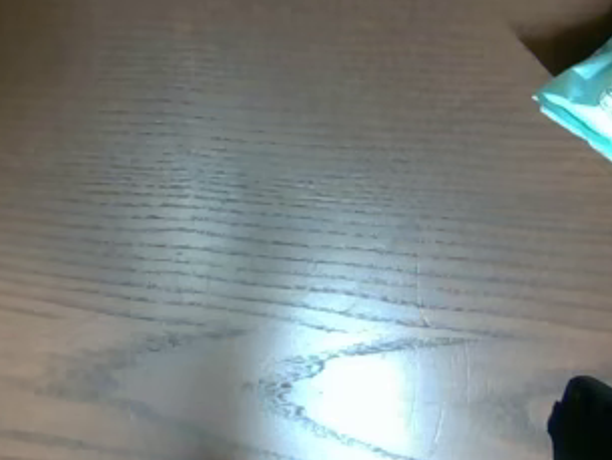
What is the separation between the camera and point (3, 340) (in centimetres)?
31.0

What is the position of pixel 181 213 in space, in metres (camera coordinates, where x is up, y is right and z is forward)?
(0.007, -0.056, 0.286)

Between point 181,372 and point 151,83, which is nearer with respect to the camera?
point 151,83

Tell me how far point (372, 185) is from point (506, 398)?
12.5 cm

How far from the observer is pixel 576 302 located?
0.999 feet

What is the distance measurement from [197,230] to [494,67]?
0.462ft

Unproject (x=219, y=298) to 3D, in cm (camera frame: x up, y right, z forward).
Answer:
(-3.1, -4.1, 30.2)

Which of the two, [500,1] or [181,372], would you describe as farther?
[181,372]

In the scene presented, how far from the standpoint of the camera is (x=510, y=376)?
0.319 meters

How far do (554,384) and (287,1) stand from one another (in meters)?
0.213

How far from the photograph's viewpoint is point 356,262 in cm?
29.6

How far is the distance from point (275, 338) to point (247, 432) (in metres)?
0.056

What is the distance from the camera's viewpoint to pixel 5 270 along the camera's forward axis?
0.970 feet

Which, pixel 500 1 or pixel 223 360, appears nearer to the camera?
pixel 500 1

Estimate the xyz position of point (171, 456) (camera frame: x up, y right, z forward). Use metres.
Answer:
(-0.116, -0.070, 0.336)

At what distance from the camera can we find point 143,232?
289 millimetres

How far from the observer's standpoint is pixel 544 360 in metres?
0.316

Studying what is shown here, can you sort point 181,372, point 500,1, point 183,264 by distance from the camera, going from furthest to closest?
point 181,372, point 183,264, point 500,1

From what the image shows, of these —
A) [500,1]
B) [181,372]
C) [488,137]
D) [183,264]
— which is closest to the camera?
[500,1]

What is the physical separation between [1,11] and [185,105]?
86 millimetres

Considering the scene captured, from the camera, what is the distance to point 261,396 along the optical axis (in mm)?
323

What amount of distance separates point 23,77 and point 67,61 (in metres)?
0.021

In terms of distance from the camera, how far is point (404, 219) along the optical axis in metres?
0.288
